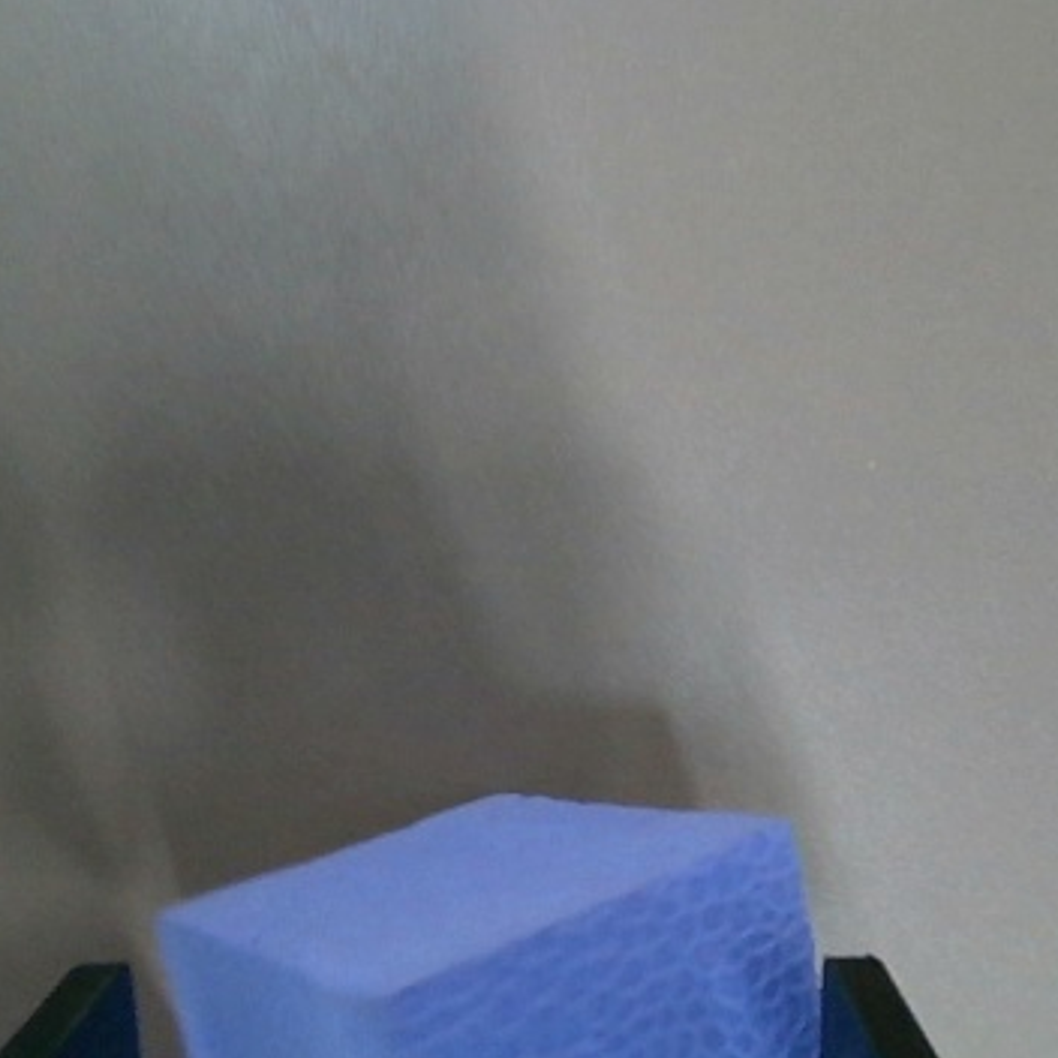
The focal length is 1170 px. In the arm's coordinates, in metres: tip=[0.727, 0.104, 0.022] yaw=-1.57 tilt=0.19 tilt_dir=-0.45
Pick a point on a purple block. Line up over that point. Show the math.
Purple block: pixel (524, 1035)
Spot straight below the gripper: (480, 981)
Offset right in the image: about 0.003 m
Offset up in the image: about 0.006 m, ignoring height (the point only appears below the landing spot because of the viewpoint)
Image right, in the arm's axes = (cos(yaw), sin(yaw)) = (cos(-1.57), sin(-1.57)) = (0.001, -1.000)
Image up, in the arm's axes = (-sin(yaw), cos(yaw)) = (1.000, 0.001)
Move = offset right * image right + offset up * image up = 0.003 * (0.001, -1.000) + 0.006 * (1.000, 0.001) = (0.006, -0.003) m
Goal = tip + move = (0.727, 0.104) + (0.006, -0.003) = (0.733, 0.101) m
Distance to move = sqrt(0.006^2 + (-0.003)^2) = 0.007 m
Already lined up (within 0.02 m)? 0.007 < 0.02, so yes
